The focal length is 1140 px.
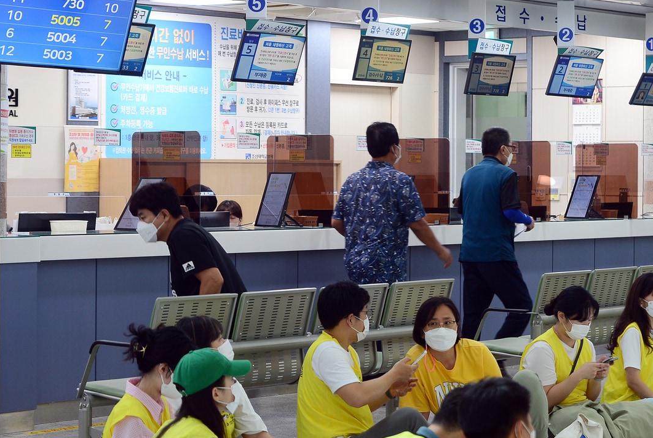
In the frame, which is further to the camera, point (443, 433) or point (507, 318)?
point (507, 318)

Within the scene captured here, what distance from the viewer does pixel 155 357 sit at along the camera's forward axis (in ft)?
11.4

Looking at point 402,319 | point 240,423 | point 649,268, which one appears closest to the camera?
point 240,423

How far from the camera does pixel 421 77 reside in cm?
1321

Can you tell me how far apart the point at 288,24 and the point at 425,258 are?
195 cm

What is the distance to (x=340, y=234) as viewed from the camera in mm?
6573

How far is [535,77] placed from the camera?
12945mm

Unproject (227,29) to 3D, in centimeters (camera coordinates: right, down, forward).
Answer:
(-97, -185, 1110)

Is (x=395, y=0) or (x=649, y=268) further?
(x=395, y=0)

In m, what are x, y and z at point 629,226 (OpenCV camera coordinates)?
(2.45, 0.06, 9.15)

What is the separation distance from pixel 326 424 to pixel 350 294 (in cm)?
49

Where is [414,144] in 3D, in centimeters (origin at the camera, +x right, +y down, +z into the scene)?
(63, -53, 813)

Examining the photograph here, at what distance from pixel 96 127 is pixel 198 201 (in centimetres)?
352

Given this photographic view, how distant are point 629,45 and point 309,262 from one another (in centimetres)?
664

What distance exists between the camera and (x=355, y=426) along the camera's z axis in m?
4.24

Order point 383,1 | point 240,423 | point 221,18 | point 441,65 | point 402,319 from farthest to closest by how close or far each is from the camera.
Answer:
point 441,65 → point 221,18 → point 383,1 → point 402,319 → point 240,423

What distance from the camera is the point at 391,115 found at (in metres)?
13.0

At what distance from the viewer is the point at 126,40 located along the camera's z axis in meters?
6.19

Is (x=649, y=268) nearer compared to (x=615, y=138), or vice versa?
(x=649, y=268)

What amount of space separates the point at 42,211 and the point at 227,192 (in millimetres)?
1812

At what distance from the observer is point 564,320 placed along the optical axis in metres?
4.94

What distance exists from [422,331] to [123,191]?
3.67m

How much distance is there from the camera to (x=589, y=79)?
9.89 metres
